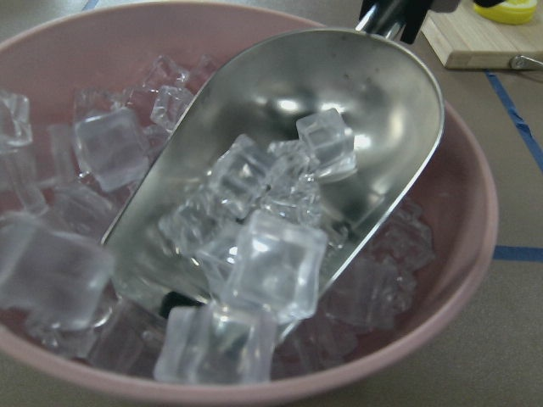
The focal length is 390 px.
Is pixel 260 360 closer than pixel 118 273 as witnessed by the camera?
Yes

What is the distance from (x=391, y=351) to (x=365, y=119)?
108 mm

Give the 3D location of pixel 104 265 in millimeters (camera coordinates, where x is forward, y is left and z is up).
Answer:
(152, 64, -23)

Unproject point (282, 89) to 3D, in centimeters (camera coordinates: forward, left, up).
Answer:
(19.4, -0.5, 5.7)

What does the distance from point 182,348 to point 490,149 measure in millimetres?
275

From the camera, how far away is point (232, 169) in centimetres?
17.6

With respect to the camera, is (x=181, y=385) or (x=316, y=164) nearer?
(x=181, y=385)

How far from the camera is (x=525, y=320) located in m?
0.211

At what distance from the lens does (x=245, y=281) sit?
0.138 meters

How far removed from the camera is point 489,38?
376mm

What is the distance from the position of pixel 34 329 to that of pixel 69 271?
0.022 m

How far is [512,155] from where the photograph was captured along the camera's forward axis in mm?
296

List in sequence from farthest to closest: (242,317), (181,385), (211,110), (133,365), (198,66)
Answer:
(198,66) → (211,110) → (133,365) → (242,317) → (181,385)

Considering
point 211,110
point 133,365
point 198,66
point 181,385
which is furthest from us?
point 198,66

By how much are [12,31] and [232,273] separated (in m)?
0.376

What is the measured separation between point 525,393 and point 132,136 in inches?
9.02

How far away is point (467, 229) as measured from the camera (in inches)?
6.53

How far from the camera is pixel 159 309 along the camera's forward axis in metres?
0.159

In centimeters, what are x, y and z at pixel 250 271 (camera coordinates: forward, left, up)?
(13.9, 0.7, -2.3)

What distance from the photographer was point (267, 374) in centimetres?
12.2

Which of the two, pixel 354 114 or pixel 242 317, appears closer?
pixel 242 317

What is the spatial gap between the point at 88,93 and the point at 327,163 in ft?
0.431

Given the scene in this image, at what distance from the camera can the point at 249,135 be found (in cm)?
19.0
